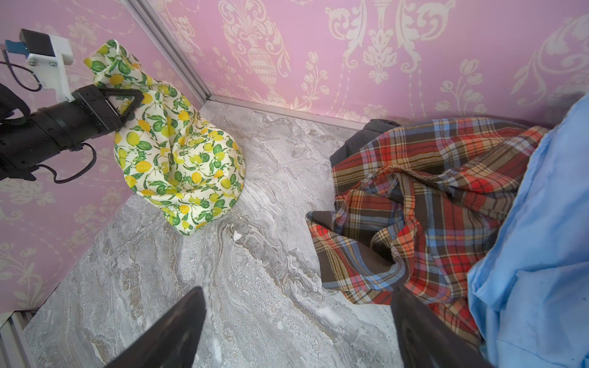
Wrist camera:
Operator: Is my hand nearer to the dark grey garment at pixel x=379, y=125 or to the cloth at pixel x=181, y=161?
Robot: the dark grey garment
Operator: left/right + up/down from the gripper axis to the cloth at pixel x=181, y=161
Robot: 235 mm left and 76 mm down
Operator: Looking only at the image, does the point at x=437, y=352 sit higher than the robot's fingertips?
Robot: no
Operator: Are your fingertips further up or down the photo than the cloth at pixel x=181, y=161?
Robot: down
